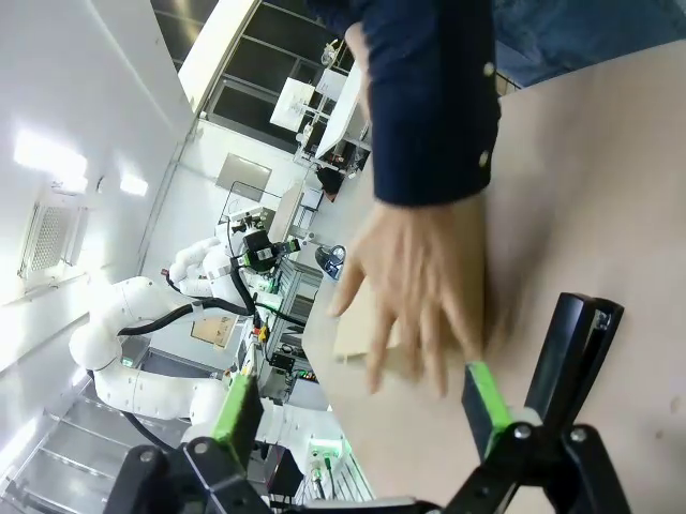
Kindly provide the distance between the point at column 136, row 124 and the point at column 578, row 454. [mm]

4202 mm.

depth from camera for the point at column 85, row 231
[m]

2.81 m.

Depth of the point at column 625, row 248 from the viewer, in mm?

258 mm.

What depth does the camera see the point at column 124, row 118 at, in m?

3.02 m.

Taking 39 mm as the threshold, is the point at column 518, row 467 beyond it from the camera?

Yes.

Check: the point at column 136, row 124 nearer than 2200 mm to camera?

No.

